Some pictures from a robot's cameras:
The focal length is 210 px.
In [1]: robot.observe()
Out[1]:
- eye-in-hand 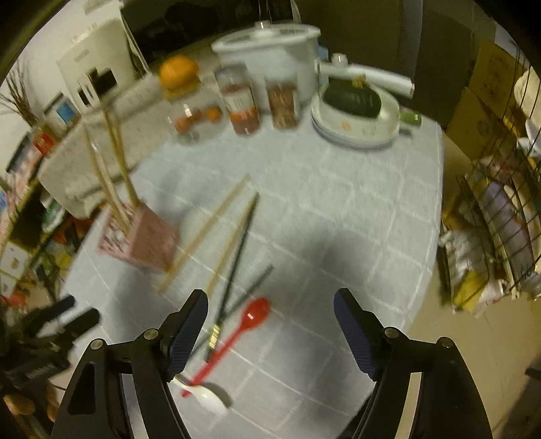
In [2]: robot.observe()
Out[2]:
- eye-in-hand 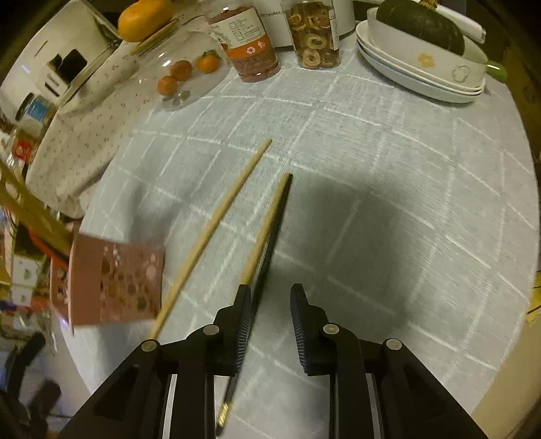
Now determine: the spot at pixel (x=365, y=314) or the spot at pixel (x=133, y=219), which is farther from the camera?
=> The spot at pixel (x=133, y=219)
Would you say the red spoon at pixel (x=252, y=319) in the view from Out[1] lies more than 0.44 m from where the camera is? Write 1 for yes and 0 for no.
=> 0
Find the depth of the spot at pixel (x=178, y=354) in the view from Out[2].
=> Approx. 0.067 m
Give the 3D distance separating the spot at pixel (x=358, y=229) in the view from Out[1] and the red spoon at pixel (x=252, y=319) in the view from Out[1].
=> Approx. 0.179 m
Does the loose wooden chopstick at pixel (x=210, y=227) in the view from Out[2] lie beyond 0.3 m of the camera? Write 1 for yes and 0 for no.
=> 0
